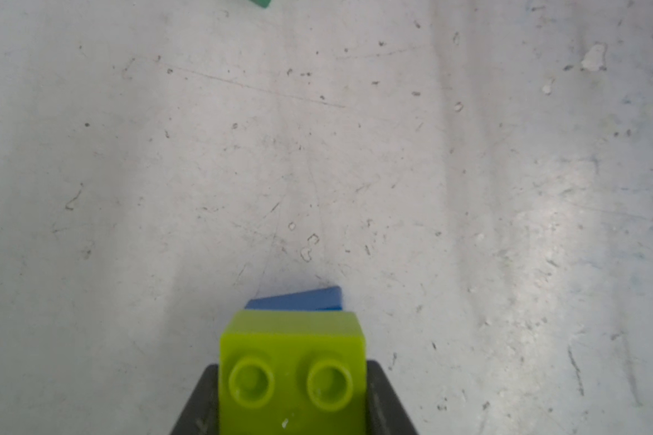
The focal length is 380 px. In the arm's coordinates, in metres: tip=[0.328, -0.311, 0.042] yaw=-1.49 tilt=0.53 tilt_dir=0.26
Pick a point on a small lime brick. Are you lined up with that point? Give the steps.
Small lime brick: pixel (292, 409)
Going straight down, the gripper lands at: (290, 378)
Offset right in the picture ≈ 0.002 m
Offset up in the picture ≈ 0.005 m (as if seen from straight overhead; perspective puts the point's pixel below the landing spot)
Picture right, in the arm's axes = (cos(yaw), sin(yaw)) = (cos(-1.49), sin(-1.49)) = (0.081, -0.997)
Picture up, in the arm's axes = (-sin(yaw), cos(yaw)) = (0.997, 0.081)
Move = offset right × picture right + offset up × picture up = 0.002 × (0.081, -0.997) + 0.005 × (0.997, 0.081) = (0.005, -0.002) m
Target = tip + move = (0.328, -0.311) + (0.005, -0.002) = (0.333, -0.313) m
Length of the move = √(0.005² + (-0.002)²) = 0.005 m
Lined up (within 0.02 m)? 0.005 < 0.02, so yes
